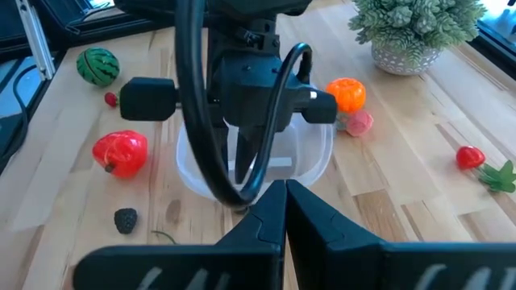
Q1. Do I correct left or right to get aligned with the dark berry located at (126, 214)?
A1. left

Q2. From where this photo was taken, how far away is the dark berry located at (126, 214) (centimetres)? Leave out the unit.
A2. 28.4

Q3. How far should the end effector advance along its axis to be level with the red strawberry located at (110, 97) (centimetres)? Leave out the unit.
A3. 33.0

Q4. Is the gripper more to the left than the red strawberry located at (110, 97) is? (yes/no)
A4. No

